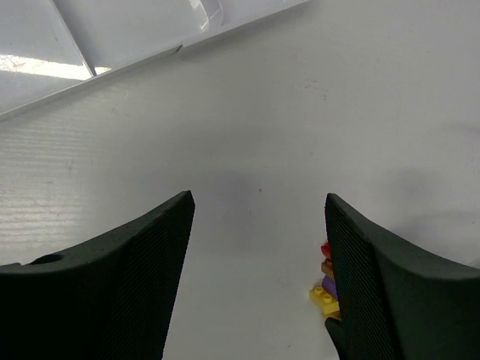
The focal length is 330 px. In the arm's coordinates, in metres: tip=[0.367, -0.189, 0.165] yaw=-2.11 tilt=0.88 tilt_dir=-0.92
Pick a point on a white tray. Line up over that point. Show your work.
White tray: at (83, 15)
Going straight down, the gripper lands at: (193, 164)
Error right in the picture ≈ -0.080 m
Error up in the picture ≈ 0.113 m
Picture right, in the arm's axes = (cos(yaw), sin(yaw)) = (cos(-2.11), sin(-2.11)) = (-0.513, -0.858)
Picture up, in the arm's axes = (-sin(yaw), cos(yaw)) = (0.858, -0.513)
Move = error right · picture right + error up · picture up = -0.080 · (-0.513, -0.858) + 0.113 · (0.858, -0.513) = (0.138, 0.011) m
Target = tip + move = (0.367, -0.189) + (0.138, 0.011) = (0.505, -0.178) m
Length of the move = √(0.138² + 0.011²) = 0.138 m
Already lined up (within 0.02 m)? 0.138 ≥ 0.02, so no
